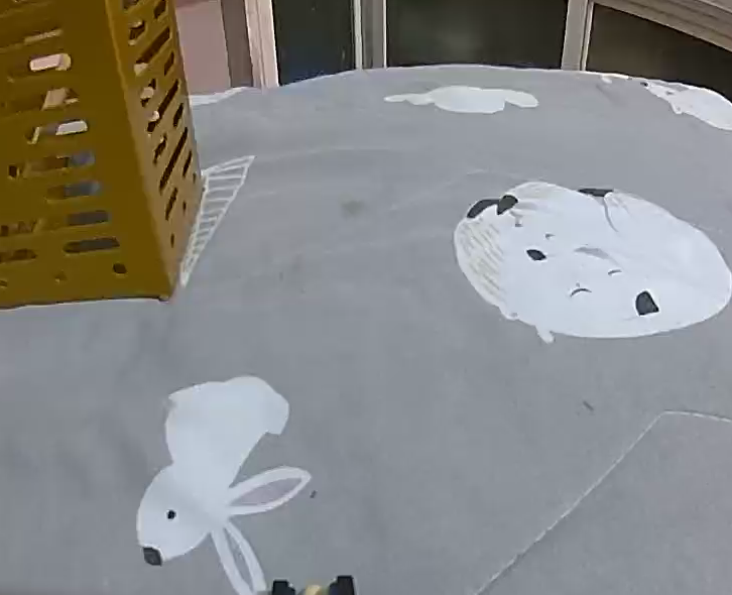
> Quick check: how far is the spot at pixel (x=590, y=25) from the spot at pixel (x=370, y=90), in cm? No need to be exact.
92 cm
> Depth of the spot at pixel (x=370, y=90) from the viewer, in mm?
323 mm
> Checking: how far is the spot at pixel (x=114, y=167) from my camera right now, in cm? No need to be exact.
17 cm
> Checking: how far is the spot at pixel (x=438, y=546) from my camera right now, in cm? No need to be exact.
13 cm
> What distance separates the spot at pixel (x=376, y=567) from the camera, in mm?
124 mm
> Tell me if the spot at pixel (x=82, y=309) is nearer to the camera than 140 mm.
No
